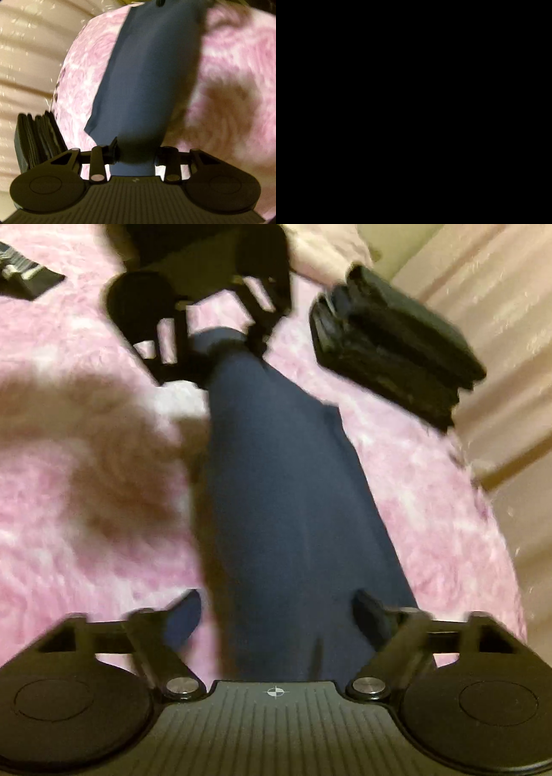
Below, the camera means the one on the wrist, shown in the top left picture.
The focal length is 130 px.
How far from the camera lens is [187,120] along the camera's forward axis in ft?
0.55

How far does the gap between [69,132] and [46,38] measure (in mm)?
880

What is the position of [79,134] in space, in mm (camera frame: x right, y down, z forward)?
(-164, 67, 343)

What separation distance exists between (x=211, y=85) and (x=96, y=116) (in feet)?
0.75

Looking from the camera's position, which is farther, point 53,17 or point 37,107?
point 37,107

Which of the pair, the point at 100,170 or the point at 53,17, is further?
the point at 53,17

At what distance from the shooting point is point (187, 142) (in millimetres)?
163

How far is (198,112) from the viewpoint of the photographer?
0.527ft

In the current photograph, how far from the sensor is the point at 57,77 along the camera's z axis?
95.8 cm

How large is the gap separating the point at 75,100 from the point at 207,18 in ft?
1.35

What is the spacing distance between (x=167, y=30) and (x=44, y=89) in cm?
117.0

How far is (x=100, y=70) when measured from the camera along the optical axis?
315mm

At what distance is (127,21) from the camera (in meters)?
0.24

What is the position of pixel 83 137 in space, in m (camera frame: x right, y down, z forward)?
(-0.142, 0.070, 0.326)

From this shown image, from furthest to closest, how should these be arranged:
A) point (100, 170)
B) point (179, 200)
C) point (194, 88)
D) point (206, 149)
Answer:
point (194, 88) > point (206, 149) > point (100, 170) > point (179, 200)

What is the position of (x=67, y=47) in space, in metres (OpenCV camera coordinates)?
(-0.594, -0.561, 0.895)

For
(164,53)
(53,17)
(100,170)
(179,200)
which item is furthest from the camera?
(53,17)

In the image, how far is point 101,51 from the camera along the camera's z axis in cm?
32.1

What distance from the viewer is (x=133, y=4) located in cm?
26.8

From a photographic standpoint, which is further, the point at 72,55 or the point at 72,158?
the point at 72,55

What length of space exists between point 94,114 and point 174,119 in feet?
0.57

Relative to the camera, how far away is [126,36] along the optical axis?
0.789ft

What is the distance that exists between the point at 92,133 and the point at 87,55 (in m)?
0.26
